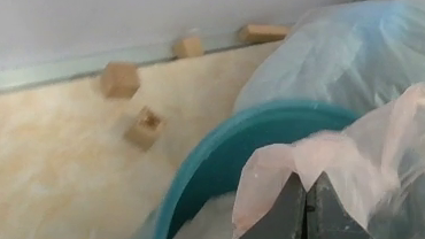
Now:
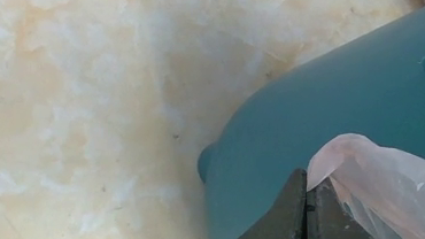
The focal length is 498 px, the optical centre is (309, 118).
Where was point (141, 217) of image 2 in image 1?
out of view
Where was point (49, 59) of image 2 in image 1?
out of view
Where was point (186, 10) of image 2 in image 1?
out of view
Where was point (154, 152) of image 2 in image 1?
out of view
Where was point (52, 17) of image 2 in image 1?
out of view
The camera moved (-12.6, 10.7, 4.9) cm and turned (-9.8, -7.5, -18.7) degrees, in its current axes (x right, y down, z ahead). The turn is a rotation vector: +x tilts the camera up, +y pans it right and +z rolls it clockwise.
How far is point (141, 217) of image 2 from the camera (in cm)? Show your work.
Same point in image 1: out of view, so can't triangulate
Depth ≈ 35.1 cm
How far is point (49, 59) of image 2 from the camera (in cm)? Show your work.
Same point in image 1: out of view, so can't triangulate
Depth ≈ 32.9 cm
